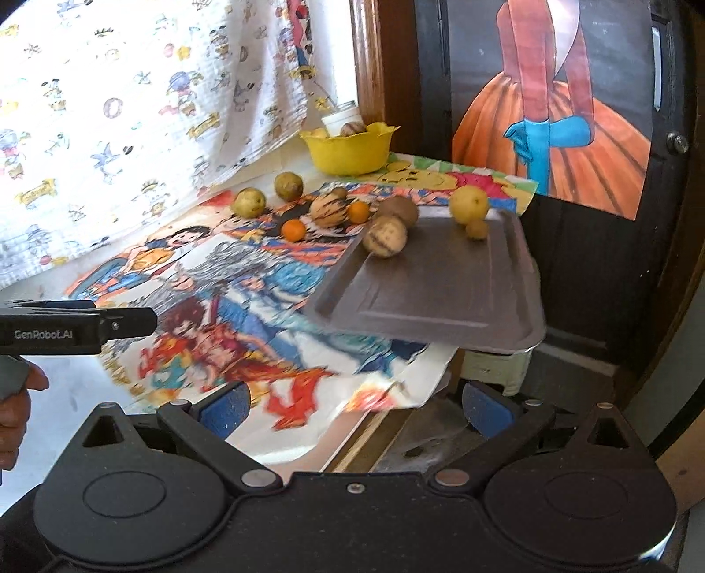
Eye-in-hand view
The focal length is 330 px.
toward the yellow bowl at <358, 154>, the camera-relative depth direction for the yellow fruit at <468, 203>: farther
Moving the yellow bowl at <358, 154> over to the yellow fruit at <468, 203> requires a horizontal shift in the frame to the right.
Looking at the image, the metal tray at <458, 291> is positioned relative to the yellow bowl at <358, 154> in this vertical direction: down.
Against the metal tray at <458, 291>, in depth from the camera, the yellow bowl at <358, 154> is farther.
Pushing the yellow bowl at <358, 154> to the striped round fruit at <385, 237> moves it, in depth from the camera, closer
